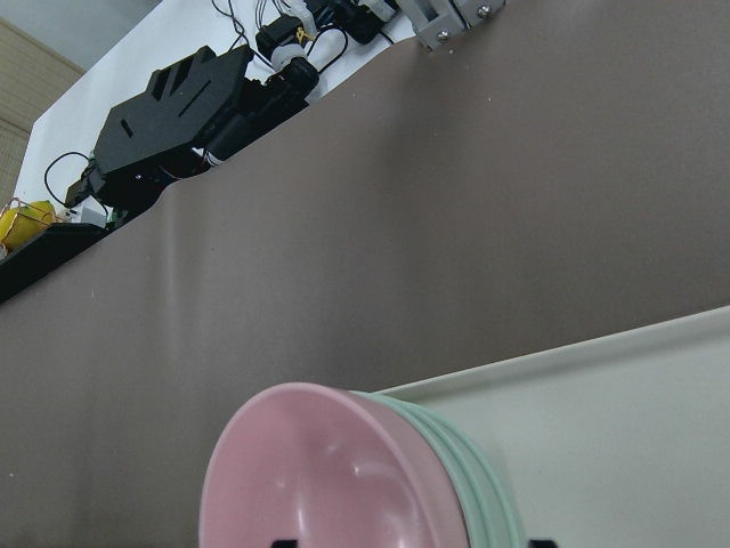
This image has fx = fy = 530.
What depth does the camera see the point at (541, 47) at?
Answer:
From where the picture was taken, the point at (541, 47) is about 13.9 inches away.
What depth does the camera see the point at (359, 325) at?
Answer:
From where the picture was taken, the point at (359, 325) is about 14.4 inches away.
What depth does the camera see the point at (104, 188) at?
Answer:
From where the picture was taken, the point at (104, 188) is about 25.2 inches away.
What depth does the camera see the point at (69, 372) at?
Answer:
From where the picture was taken, the point at (69, 372) is about 23.2 inches away.
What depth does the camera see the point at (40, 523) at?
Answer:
From where the picture was taken, the point at (40, 523) is about 20.6 inches away.
